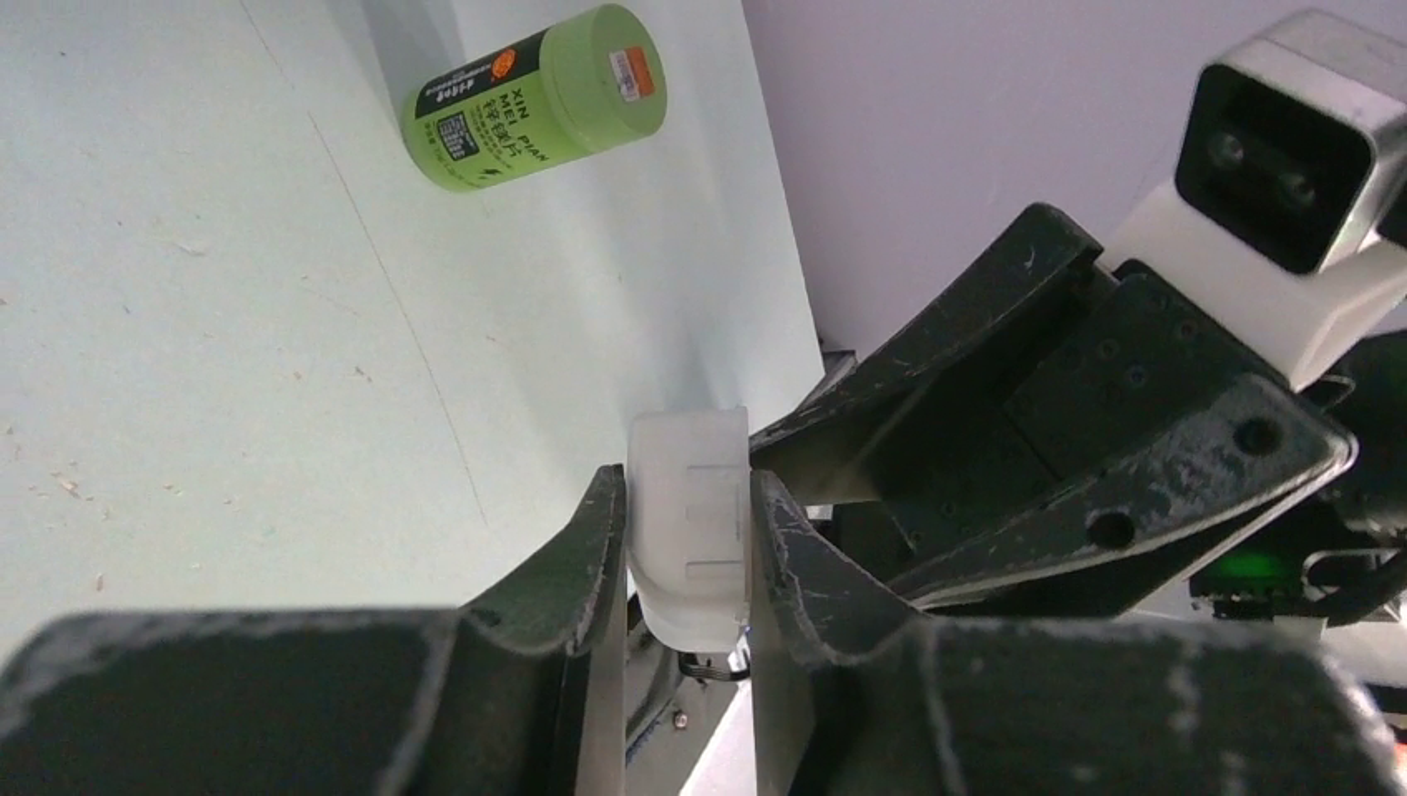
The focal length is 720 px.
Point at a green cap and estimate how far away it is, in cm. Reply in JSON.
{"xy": [603, 70], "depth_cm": 26.0}
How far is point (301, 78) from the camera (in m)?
0.269
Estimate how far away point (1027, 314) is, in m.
0.183
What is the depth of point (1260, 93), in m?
0.146
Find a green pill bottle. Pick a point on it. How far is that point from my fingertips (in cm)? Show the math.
Where the fingertips would meet: pixel (700, 490), depth ≈ 14.9 cm
Green pill bottle: pixel (555, 100), depth ≈ 26.7 cm
Forward = object depth − fingertip depth = 26.7 − 14.9 = 11.8 cm
Right of the fingertips ≈ -5.6 cm
Down from the fingertips ≈ -13.1 cm
Distance = √(forward² + right² + down²) = √(11.8² + (-5.6)² + (-13.1)²) = 18.5 cm
